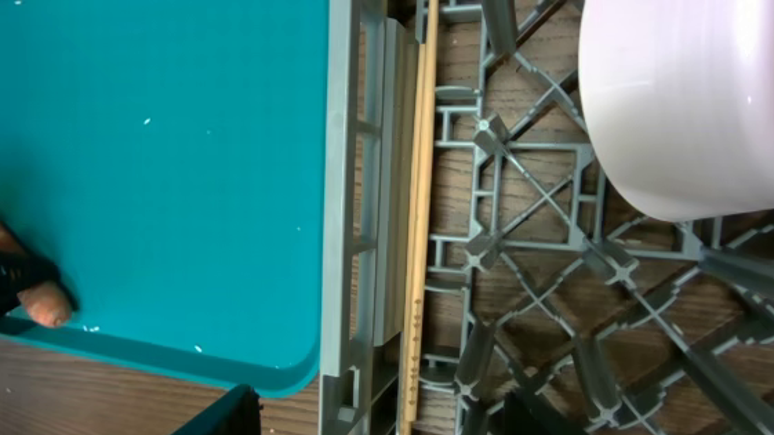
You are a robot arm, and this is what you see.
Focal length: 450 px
Operator: left/right distance from the fingertips to the carrot
Use centimetres. No need to be exact.
Robot: left 27
Operator: Going 60 centimeters along the direction the fingers point: short of the carrot still? Yes or no?
Robot: no
